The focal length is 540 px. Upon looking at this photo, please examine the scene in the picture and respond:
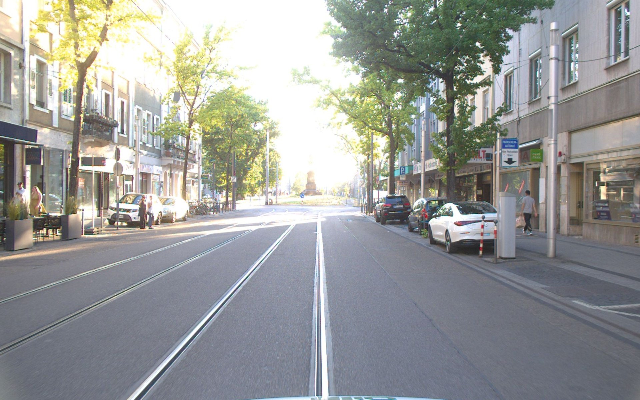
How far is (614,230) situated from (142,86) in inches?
1378

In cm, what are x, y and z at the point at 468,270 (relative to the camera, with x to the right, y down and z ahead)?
(318, 157, 1196)

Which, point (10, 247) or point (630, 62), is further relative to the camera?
point (630, 62)

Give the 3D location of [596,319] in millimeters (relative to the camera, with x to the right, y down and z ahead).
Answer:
(3687, 1597, 7322)

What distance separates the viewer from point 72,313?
23.2 feet

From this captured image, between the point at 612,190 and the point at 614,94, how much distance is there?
465cm

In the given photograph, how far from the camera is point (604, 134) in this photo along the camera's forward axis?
708 inches

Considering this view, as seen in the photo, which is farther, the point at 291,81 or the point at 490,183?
the point at 291,81

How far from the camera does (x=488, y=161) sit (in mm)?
28867

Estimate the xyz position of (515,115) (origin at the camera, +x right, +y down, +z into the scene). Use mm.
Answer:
(9153, -3700, 25827)

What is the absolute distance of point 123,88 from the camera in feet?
124

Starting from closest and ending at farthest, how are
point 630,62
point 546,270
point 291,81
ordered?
1. point 546,270
2. point 630,62
3. point 291,81

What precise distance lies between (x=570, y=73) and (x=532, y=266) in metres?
11.2

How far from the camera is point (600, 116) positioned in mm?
18067

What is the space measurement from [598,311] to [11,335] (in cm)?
770

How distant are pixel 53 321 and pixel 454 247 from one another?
39.3 feet

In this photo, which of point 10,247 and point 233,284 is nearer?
point 233,284

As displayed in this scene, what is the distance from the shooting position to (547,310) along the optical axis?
7.87 metres

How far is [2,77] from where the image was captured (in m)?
23.6

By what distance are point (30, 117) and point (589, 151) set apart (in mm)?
24176

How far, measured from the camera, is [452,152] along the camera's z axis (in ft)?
66.0

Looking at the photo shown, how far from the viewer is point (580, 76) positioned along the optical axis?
1941cm

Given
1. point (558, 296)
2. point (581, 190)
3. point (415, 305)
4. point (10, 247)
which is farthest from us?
point (581, 190)
